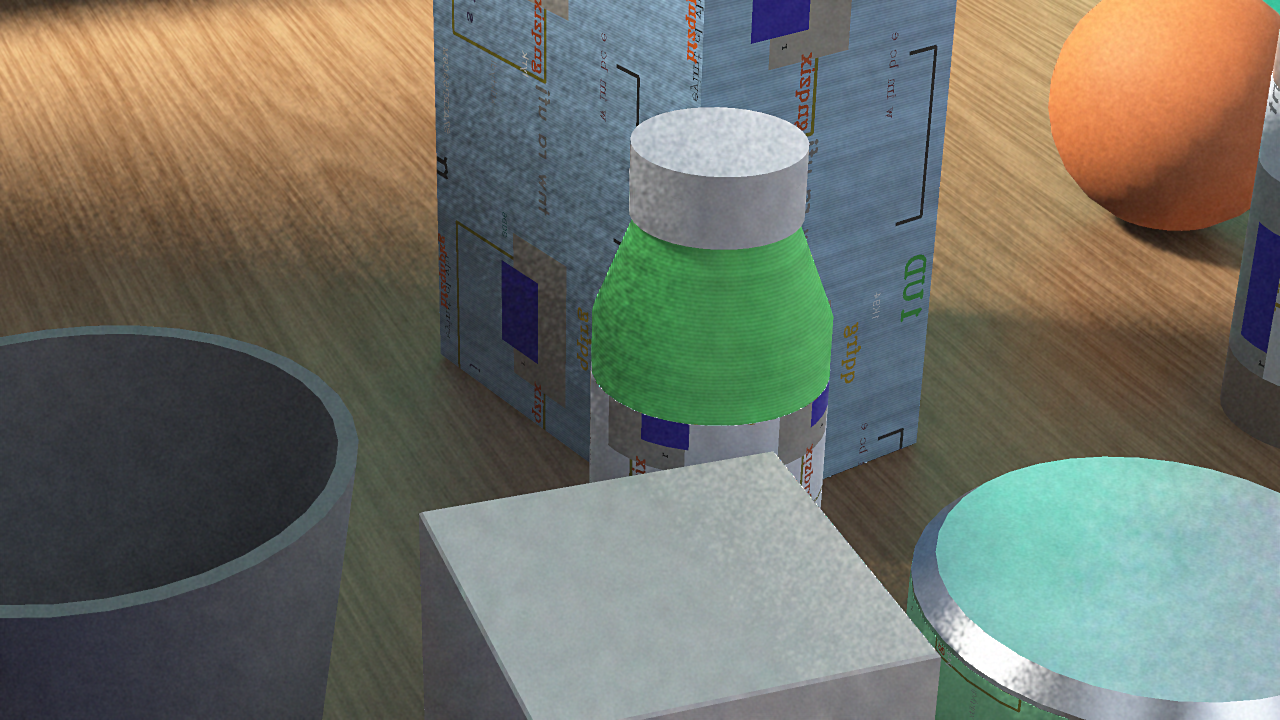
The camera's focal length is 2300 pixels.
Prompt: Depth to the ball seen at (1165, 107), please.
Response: 22.4 in

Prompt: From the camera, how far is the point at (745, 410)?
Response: 15.2 in

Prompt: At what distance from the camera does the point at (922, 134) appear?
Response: 18.4 in

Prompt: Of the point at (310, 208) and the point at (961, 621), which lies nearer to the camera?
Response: The point at (961, 621)

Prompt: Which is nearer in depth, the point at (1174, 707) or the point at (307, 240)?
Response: The point at (1174, 707)

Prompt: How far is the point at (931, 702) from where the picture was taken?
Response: 13.2 in

